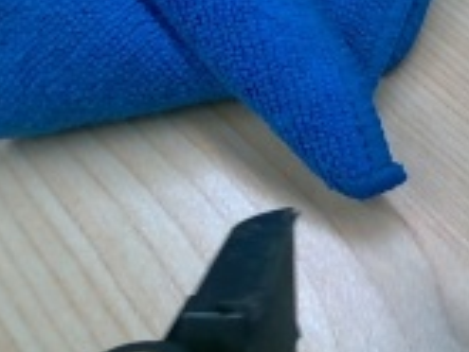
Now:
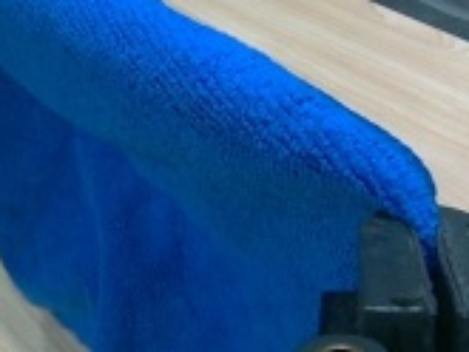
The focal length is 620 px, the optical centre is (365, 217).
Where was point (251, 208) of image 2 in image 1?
moved
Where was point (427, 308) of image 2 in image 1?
on the gripper
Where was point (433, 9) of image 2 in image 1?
out of view
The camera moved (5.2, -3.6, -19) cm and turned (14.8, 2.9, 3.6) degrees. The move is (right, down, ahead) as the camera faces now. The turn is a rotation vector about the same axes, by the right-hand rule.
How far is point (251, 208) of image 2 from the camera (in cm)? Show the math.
In image 1: it moved, so can't triangulate
Estimated depth ≈ 14.0 cm
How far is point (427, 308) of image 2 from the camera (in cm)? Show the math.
In image 1: it moves with the camera, so can't triangulate
Estimated depth ≈ 7.7 cm
